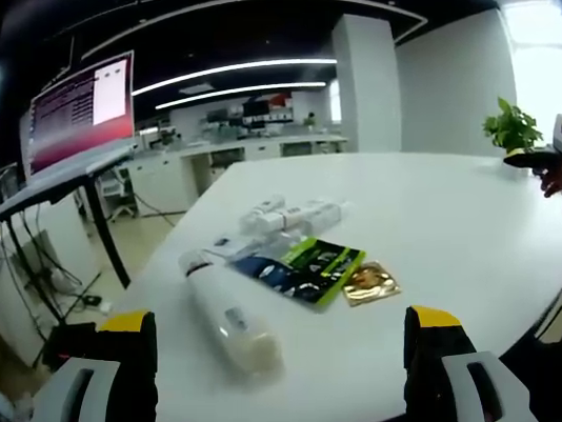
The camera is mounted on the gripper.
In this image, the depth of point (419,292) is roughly 8.0 inches.
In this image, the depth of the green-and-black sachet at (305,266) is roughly 10.8 inches.
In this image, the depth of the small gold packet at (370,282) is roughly 9.1 inches.
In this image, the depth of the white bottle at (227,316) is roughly 6.3 inches.
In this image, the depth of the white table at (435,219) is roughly 14.0 inches.
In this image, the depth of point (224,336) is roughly 5.7 inches.
